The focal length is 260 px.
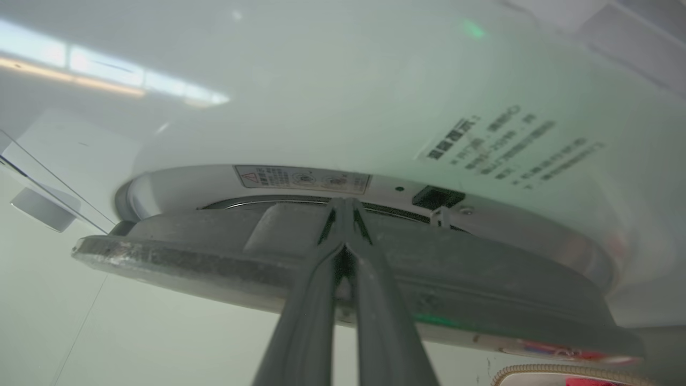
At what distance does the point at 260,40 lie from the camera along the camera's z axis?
0.216 ft

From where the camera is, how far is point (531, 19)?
2.09 inches

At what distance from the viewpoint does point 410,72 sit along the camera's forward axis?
0.220ft

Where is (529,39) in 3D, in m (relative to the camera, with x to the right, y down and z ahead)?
(0.042, -0.033, 0.057)

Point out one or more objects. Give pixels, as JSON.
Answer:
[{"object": "warning label", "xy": [303, 178]}, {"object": "washing machine door", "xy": [214, 252]}]

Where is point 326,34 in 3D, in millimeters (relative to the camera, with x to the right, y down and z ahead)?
(-3, -36, 62)

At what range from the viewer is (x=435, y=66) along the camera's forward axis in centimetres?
6.4

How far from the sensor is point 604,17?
51mm

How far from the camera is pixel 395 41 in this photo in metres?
0.060

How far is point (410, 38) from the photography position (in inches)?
2.29

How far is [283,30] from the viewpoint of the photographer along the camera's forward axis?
0.202 ft

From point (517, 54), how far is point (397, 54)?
27 millimetres
